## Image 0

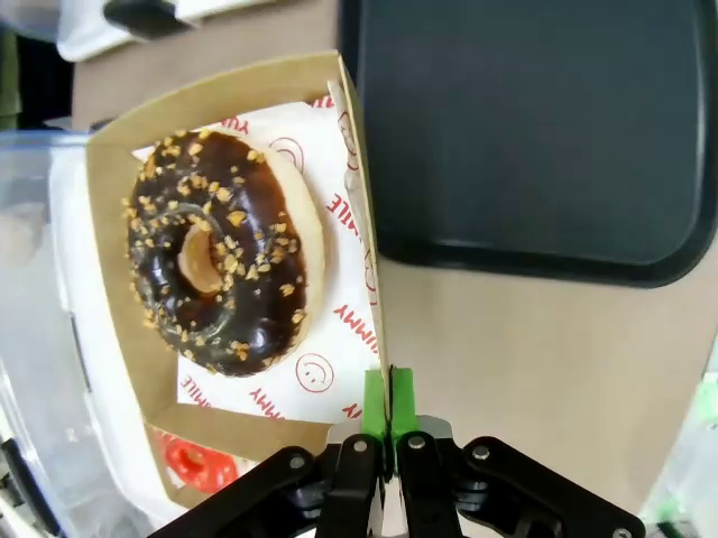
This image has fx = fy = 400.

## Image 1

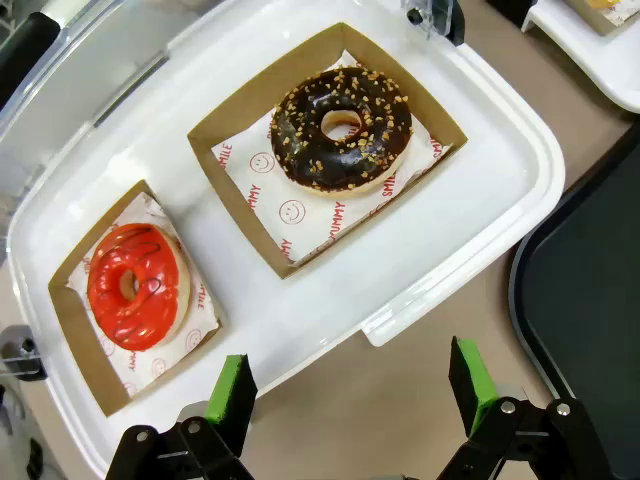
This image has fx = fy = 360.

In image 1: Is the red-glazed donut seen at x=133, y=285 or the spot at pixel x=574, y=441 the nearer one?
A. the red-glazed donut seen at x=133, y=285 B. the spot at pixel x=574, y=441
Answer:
B
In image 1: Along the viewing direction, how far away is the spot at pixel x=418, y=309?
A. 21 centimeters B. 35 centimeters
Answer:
A
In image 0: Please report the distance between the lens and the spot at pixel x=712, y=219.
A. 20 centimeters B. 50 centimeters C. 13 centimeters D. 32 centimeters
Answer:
A
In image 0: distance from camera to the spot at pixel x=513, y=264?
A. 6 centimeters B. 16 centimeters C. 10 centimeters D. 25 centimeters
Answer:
D
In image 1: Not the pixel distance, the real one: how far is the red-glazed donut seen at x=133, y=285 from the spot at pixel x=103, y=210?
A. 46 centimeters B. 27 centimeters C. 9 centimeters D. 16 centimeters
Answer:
C
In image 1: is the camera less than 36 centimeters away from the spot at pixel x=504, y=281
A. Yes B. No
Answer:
A
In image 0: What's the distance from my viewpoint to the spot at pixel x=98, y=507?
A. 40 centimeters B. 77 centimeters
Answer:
A
